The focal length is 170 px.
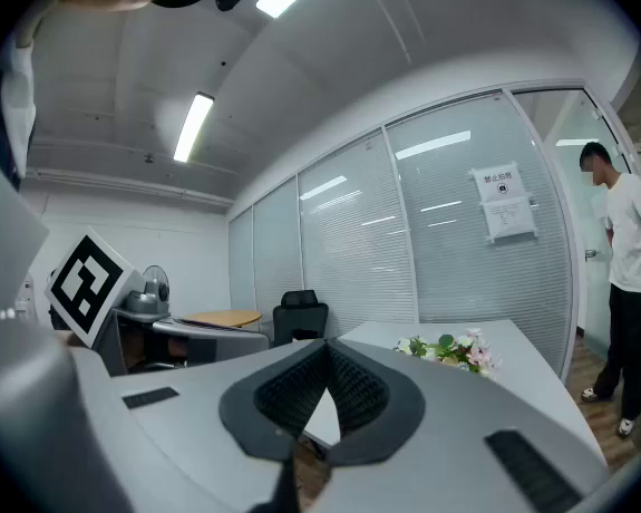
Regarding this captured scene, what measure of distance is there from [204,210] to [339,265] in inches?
124.87

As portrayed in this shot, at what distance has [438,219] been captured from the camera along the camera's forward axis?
98.1 centimetres

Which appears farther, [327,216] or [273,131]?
[273,131]

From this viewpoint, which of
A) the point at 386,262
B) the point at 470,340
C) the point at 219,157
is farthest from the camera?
the point at 219,157

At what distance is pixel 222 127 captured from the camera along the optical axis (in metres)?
2.116

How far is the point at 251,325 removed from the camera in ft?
8.248

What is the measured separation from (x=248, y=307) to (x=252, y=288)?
14.74 inches

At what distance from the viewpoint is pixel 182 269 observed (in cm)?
258.6

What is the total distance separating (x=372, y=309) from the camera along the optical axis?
1.261 metres

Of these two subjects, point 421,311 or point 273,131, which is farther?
point 273,131

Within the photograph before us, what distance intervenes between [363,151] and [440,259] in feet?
3.702

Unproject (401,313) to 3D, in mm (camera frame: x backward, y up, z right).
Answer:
(-1113, -417, 587)

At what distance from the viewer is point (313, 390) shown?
87 millimetres

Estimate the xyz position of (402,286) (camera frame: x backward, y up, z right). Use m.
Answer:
(-1.125, -0.212, 0.590)

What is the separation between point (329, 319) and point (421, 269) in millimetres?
927

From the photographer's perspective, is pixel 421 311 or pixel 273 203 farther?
pixel 273 203

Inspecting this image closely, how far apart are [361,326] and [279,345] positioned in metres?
0.729

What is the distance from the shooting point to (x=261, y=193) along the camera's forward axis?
2.436m

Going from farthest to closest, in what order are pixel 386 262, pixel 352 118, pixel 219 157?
pixel 219 157 → pixel 352 118 → pixel 386 262

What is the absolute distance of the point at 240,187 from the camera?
9.837ft

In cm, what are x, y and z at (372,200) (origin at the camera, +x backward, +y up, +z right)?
(-130.0, 46.0, 42.5)

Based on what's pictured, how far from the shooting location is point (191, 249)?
108.52 inches

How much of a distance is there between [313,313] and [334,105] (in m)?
2.324
